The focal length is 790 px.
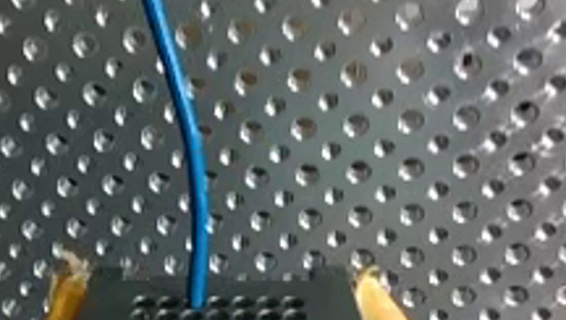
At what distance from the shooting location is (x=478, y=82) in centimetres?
29.7

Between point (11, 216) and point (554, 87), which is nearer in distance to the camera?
point (554, 87)

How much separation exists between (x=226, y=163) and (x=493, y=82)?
10.5 centimetres

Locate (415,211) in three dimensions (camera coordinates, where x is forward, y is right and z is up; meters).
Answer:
(0.324, 0.053, -0.021)

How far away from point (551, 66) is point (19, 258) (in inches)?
9.01

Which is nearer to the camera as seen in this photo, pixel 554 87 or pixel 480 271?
pixel 554 87

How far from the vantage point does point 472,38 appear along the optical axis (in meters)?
0.29

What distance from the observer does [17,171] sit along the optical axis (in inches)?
12.62

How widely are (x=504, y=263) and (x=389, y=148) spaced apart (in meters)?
0.07

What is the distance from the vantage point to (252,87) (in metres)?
0.30

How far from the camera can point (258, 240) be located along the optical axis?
1.079ft

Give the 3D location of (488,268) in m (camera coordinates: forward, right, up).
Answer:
(0.330, 0.083, -0.045)

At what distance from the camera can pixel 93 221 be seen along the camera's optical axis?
1.081 ft

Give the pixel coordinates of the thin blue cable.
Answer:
(179, 98)

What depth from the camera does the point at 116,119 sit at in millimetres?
310

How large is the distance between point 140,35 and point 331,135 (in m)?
0.08

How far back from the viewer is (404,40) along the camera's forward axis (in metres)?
0.29

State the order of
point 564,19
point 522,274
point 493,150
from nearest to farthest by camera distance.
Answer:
point 564,19 → point 493,150 → point 522,274
